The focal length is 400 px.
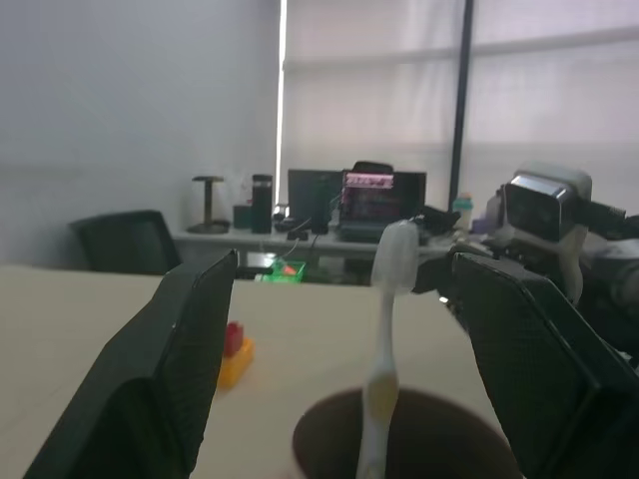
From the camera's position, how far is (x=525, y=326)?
70mm

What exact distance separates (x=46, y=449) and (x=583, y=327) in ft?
0.265

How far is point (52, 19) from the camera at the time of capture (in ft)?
2.756

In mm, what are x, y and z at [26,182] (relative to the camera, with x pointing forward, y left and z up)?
(824, 621, 125)

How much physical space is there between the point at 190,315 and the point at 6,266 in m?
0.967

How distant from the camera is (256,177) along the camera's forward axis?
1424 mm

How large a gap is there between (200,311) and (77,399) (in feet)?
0.076

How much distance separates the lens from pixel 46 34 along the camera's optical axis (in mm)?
833

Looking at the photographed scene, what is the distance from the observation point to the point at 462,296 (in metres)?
0.099

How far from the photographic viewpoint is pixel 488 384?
8.2 cm

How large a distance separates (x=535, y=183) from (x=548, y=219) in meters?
0.024

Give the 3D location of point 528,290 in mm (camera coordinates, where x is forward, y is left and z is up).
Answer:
(71, -38, -9)

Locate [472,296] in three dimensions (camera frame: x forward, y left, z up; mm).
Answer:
(90, -35, -13)

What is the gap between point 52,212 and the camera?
0.864 metres

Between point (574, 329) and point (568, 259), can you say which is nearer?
point (574, 329)

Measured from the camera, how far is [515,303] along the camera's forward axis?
0.073 meters

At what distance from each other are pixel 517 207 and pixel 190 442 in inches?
9.66

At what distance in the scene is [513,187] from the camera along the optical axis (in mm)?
251

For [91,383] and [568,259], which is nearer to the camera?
[91,383]

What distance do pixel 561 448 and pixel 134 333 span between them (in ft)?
0.235
